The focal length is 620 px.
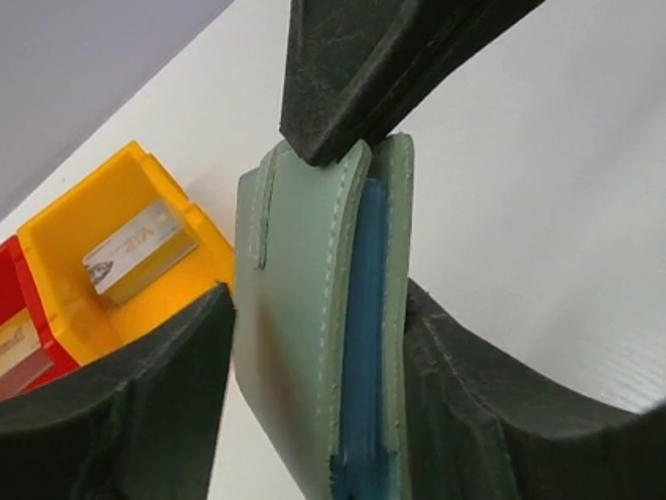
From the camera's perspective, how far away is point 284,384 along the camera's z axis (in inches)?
5.09

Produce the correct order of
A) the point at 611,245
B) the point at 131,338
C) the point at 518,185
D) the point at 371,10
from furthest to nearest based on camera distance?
the point at 131,338
the point at 518,185
the point at 611,245
the point at 371,10

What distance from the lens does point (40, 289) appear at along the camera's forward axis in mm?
426

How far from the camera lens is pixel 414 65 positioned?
108 millimetres

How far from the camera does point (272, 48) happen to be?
65.6 cm

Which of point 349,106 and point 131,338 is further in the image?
point 131,338

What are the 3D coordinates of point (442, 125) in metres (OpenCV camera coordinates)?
(0.087, -0.099, 0.485)

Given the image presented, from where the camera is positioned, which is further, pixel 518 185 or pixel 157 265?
pixel 157 265

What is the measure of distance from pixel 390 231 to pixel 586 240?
304 mm

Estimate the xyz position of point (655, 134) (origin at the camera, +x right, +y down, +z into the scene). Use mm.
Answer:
(213, -76, 402)

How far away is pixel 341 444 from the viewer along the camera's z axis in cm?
11.2

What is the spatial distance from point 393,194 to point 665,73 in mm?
406

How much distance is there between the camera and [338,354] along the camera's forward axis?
111 mm

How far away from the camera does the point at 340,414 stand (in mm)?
112

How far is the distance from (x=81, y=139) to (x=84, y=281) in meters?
0.265

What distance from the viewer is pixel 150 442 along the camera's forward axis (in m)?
0.080

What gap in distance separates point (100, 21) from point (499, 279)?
52.7 centimetres

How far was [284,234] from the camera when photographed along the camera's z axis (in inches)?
5.21

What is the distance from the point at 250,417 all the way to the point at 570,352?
0.655ft

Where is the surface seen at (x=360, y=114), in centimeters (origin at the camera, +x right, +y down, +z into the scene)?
(0.5, -2.4, 10.8)

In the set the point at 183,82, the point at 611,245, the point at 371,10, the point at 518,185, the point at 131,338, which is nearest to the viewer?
the point at 371,10

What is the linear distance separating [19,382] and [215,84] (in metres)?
0.352

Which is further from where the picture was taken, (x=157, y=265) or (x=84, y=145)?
(x=84, y=145)
